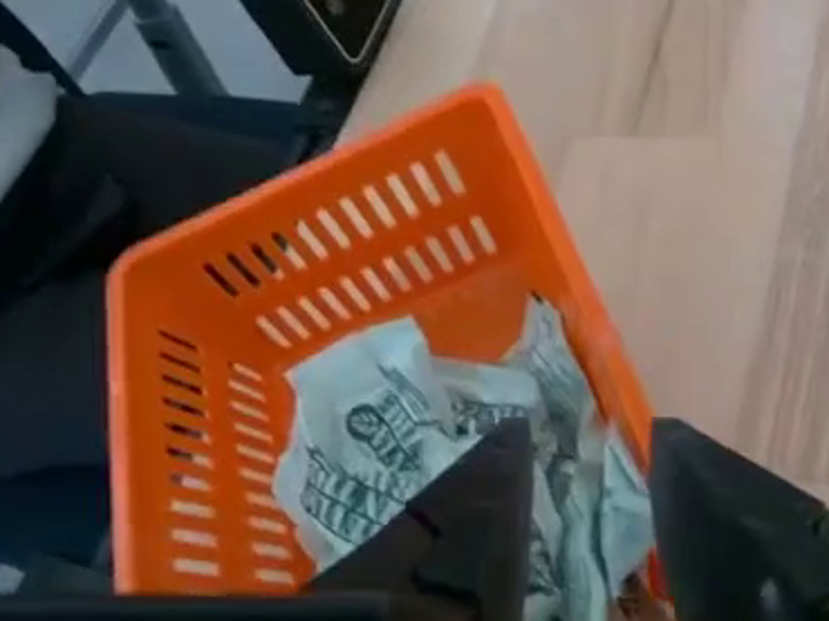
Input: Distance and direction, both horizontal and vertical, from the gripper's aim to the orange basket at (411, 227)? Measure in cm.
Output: 4.1 to the left, 1.0 up
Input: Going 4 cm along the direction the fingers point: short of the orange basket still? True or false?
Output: True
